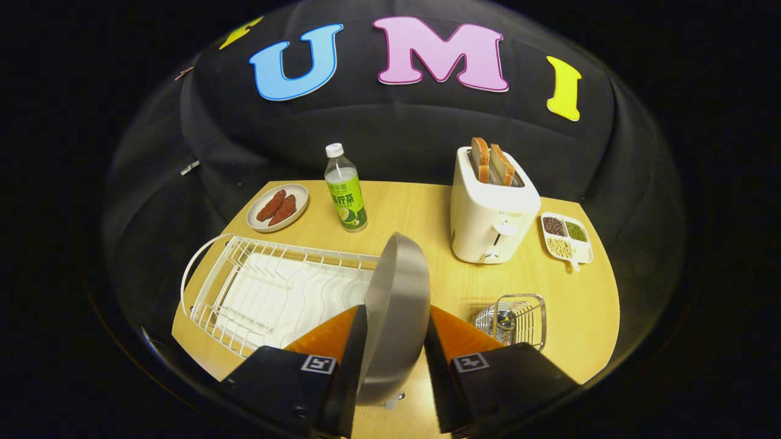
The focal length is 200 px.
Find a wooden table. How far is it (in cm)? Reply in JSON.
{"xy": [427, 207], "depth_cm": 47.9}
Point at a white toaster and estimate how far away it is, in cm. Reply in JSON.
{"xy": [491, 210], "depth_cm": 24.5}
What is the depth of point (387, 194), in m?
0.53
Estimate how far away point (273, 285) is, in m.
0.32
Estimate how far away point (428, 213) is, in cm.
46.3
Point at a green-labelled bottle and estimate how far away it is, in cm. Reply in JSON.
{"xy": [346, 189], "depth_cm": 33.6}
